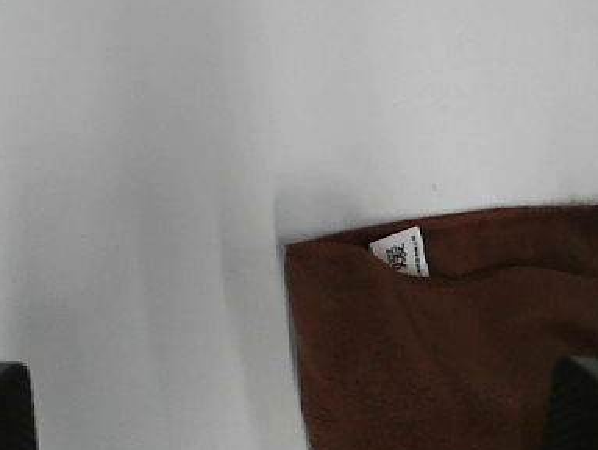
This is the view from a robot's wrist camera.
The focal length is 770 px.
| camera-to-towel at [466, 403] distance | 283 mm |
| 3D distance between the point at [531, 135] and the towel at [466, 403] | 127 mm |
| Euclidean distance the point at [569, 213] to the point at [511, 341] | 67 mm |
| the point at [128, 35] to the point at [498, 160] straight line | 164 mm |
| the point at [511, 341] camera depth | 309 mm |
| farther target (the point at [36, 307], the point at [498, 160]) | the point at [498, 160] |
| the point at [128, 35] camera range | 293 mm |
